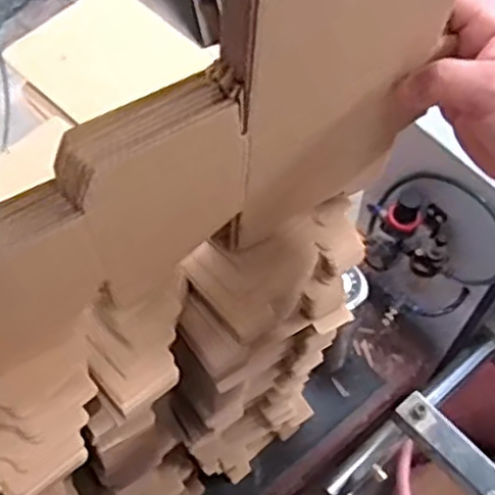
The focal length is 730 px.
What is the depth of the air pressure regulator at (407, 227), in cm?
89.0
